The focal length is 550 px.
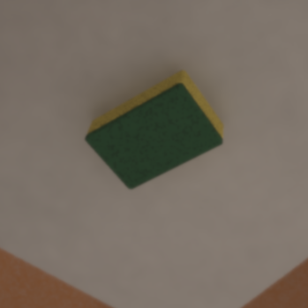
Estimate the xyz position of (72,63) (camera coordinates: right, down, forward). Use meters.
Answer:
(-0.061, -0.069, 0.437)

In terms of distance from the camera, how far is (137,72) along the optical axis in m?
0.43

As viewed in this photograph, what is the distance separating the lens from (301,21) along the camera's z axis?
392mm

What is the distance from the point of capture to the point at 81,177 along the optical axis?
499 millimetres

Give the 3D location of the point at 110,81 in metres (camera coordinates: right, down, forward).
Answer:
(-0.033, -0.056, 0.441)

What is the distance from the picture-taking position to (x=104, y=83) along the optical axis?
443 mm

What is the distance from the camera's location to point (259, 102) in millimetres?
433

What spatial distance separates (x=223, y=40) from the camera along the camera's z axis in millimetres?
409

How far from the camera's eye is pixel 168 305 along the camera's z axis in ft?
1.92

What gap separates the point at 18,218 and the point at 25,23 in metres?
0.20

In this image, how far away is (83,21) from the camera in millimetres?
416

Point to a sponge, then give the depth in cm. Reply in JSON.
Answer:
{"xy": [156, 130], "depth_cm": 42.8}
